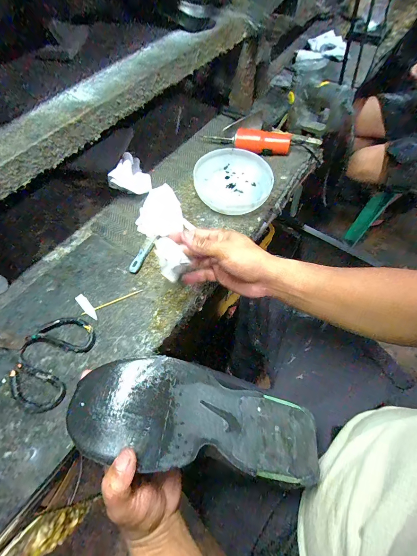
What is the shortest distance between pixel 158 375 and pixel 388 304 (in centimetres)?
29.6

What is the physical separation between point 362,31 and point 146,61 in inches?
32.78

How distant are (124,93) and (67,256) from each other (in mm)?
292

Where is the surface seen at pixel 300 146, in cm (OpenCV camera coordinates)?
(21.0, -30.0, 60.3)

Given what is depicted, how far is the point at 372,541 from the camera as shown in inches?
9.34

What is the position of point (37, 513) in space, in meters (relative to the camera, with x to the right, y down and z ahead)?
(-0.229, 0.315, 0.354)

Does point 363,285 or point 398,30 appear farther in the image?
point 398,30

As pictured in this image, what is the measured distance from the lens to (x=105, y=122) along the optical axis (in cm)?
40.7

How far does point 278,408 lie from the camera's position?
1.028 feet

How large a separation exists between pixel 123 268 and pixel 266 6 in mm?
622

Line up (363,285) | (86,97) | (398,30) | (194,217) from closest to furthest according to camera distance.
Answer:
1. (363,285)
2. (86,97)
3. (194,217)
4. (398,30)

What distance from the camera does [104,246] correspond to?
1.632ft

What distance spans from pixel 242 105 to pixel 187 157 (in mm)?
252

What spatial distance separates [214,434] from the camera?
0.27 m

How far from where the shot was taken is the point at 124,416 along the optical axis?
0.846ft

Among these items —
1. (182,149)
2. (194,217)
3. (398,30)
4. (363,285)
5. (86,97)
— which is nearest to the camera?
(363,285)

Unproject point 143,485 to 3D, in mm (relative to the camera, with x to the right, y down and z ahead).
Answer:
(-63, 202, 257)

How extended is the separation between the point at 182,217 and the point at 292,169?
11.17 inches

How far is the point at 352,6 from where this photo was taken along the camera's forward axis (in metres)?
0.76

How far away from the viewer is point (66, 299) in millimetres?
446

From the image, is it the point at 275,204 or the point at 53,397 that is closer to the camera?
the point at 53,397

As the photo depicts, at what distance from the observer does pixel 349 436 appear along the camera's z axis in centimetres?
35.4

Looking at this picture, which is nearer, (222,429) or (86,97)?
(222,429)
